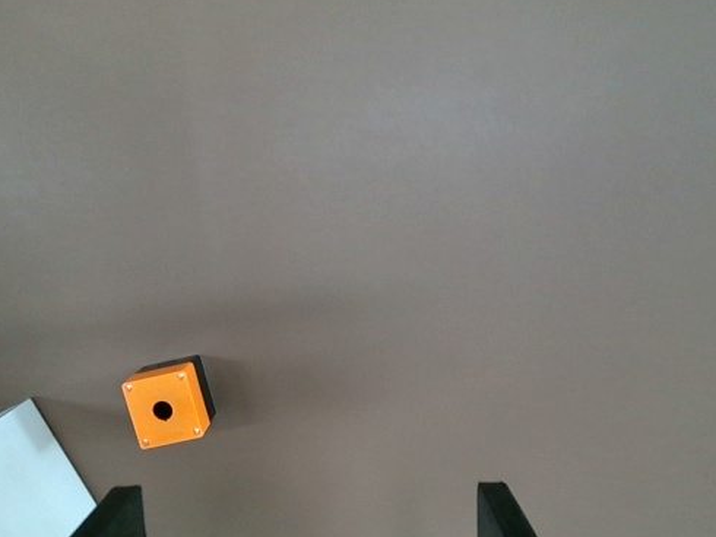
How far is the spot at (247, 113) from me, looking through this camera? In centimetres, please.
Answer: 61.7 cm.
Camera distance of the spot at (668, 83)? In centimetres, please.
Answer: 62.0 cm.
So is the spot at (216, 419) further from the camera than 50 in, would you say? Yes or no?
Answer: No.
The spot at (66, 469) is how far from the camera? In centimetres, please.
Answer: 64.9 cm.
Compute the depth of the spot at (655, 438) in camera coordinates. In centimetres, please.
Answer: 67.7 cm.
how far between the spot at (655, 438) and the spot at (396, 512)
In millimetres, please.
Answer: 325 mm.
